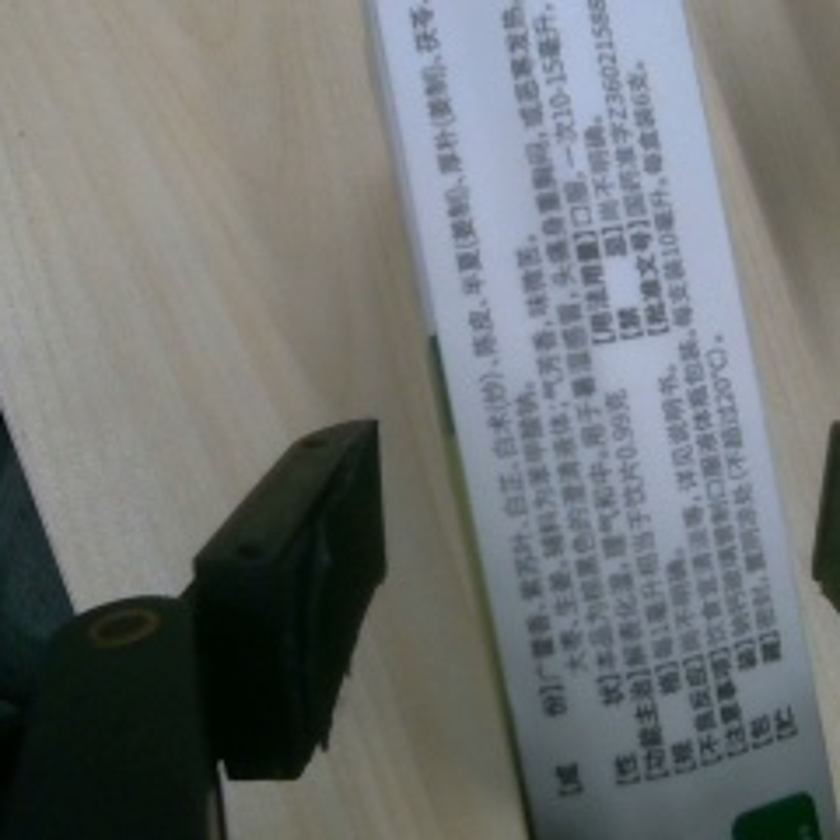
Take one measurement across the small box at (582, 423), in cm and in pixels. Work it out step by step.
True span ≈ 2.9 cm
Edges: (460, 449), (758, 388)
Span in pixels = √((758 − 460)² + (449 − 388)²) = 304 px
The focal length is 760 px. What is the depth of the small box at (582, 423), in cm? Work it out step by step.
Depth = focal length × true span / span in pixels = 760 × 2.9 / 304 = 7.2 cm
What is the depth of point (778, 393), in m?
0.162
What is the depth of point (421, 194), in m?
0.068
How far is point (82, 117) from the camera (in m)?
0.149
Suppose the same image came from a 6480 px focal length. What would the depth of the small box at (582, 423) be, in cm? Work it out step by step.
Depth = focal length × true span / span in pixels = 6480 × 2.9 / 304 = 61.8 cm
